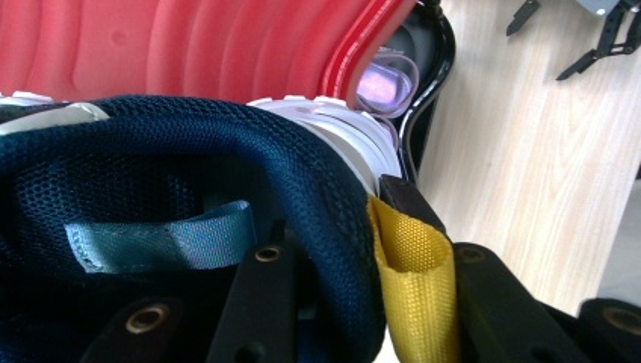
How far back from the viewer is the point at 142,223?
90 millimetres

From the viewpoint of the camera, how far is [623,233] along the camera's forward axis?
450 millimetres

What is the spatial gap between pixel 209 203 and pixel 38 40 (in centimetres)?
15.5

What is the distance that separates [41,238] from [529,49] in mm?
501

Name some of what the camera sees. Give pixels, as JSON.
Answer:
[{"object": "mesh collar", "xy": [227, 152]}]

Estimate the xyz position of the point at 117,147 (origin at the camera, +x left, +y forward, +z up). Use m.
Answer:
(0.050, 0.080, 0.008)

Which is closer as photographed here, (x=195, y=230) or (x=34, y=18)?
(x=195, y=230)

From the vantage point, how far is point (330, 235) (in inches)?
2.95

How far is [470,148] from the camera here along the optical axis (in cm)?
44.0

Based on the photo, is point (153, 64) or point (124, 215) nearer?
point (124, 215)

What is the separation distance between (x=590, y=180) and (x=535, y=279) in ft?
0.451

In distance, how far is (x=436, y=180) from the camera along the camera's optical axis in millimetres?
459

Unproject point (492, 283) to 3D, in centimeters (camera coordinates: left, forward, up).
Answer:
(-3.3, 6.3, -2.0)

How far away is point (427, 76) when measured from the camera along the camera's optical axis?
0.358 meters

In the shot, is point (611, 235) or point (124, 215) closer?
point (124, 215)

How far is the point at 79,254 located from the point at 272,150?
2.34 inches

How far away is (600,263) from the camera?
0.391 m

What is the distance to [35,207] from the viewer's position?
3.17 inches
